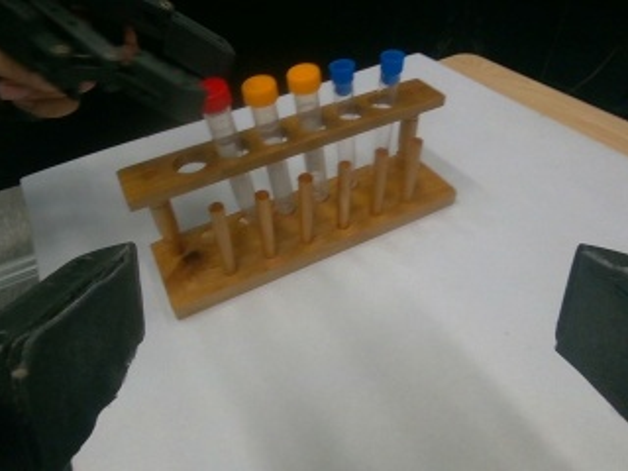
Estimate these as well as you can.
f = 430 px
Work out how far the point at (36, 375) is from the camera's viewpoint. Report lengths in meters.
0.055
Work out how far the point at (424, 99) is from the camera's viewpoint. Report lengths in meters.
0.321
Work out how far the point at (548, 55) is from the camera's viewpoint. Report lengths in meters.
1.360
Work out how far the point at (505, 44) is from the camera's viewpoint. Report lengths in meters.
1.396
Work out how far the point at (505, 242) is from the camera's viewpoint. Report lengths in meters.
0.330
